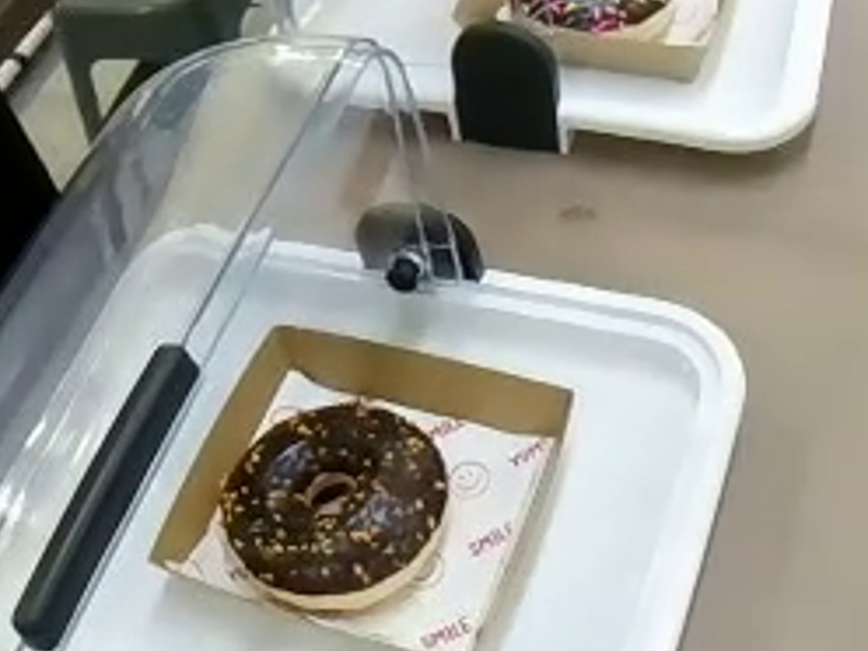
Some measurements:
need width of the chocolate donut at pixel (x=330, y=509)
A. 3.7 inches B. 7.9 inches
A
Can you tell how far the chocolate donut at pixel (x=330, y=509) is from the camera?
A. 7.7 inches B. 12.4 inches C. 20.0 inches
C
